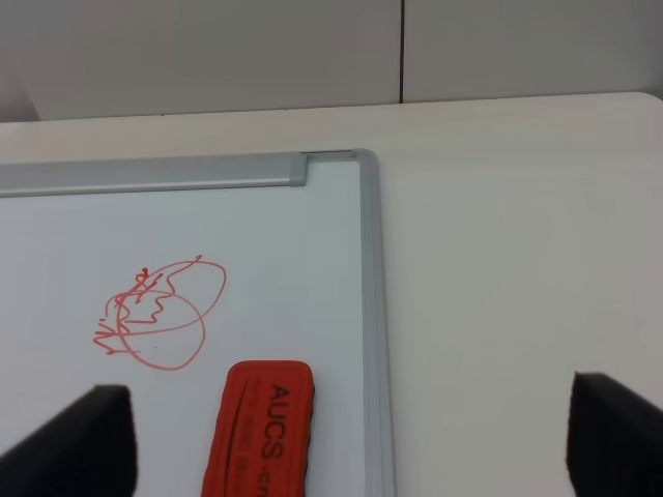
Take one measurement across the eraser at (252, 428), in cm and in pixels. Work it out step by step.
Actual size ≈ 5.8 cm
Edges: (216, 425), (308, 435)
Size in pixels = sqrt((308 - 216)^2 + (435 - 425)^2) = 93 px
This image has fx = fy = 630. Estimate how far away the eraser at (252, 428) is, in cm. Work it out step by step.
Depth = focal length * actual size / size in pixels = 630 * 5.8 / 93 = 39.3 cm
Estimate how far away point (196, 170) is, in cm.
60.2
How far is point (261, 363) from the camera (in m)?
0.423
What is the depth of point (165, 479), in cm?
39.0
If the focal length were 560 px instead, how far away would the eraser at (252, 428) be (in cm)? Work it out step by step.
Depth = focal length * actual size / size in pixels = 560 * 5.8 / 93 = 34.9 cm
